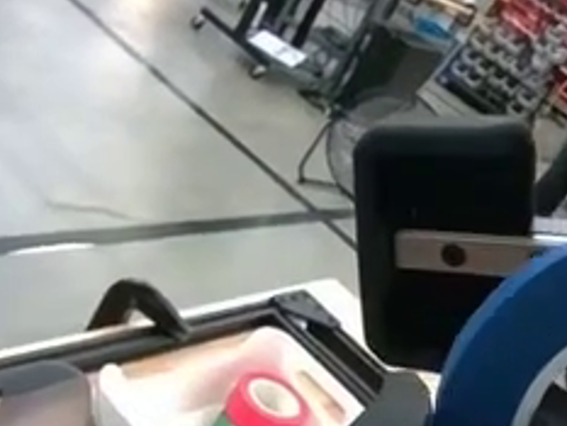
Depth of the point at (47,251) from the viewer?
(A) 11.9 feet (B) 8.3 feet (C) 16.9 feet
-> B
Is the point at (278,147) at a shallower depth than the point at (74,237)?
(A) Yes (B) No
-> B
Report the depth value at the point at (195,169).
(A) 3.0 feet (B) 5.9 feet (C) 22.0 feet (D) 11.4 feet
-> D
